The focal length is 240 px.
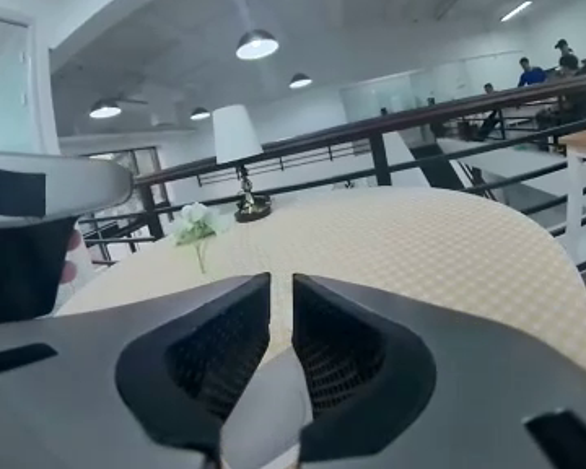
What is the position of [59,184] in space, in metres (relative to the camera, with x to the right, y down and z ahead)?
(-0.098, -0.014, 0.078)

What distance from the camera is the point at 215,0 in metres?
2.274

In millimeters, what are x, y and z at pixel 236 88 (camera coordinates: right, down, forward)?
(-1231, -3117, 4602)

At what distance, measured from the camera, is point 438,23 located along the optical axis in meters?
3.538

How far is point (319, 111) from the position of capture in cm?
495.2

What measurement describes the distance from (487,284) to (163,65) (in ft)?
17.654

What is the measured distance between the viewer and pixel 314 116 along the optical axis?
500.5 cm

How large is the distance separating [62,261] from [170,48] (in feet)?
15.752

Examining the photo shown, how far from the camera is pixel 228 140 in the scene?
67.4cm

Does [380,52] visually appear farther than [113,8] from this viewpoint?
Yes

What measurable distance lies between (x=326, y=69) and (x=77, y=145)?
539.4 centimetres

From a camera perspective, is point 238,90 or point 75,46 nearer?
point 75,46

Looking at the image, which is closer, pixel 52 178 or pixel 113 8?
pixel 52 178

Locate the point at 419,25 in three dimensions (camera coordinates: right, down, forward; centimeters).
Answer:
(281.4, -416.6, 363.5)

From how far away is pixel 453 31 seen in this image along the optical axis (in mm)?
3559

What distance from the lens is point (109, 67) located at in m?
3.050

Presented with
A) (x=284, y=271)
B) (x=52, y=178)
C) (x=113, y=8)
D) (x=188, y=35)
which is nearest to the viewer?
(x=52, y=178)

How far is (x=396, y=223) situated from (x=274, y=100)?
5.392m

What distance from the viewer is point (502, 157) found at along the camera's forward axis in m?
3.039

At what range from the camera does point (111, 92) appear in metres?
3.363

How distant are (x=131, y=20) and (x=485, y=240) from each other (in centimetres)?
428.3

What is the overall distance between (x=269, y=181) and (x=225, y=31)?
11.073ft

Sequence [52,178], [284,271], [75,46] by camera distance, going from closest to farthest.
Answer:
1. [52,178]
2. [284,271]
3. [75,46]
